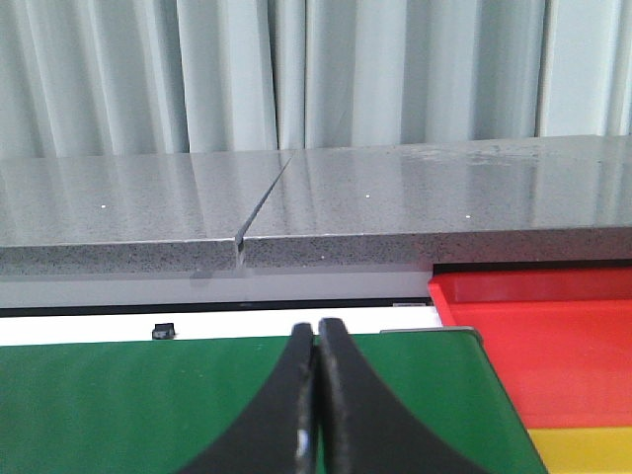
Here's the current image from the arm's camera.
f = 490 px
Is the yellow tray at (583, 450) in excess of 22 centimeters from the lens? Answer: Yes.
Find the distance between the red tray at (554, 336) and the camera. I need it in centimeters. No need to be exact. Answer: 49 centimeters.
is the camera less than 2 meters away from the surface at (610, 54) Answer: Yes.
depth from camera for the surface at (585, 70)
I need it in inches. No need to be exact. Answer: 41 inches.
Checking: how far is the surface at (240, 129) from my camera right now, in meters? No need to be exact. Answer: 1.14 meters.
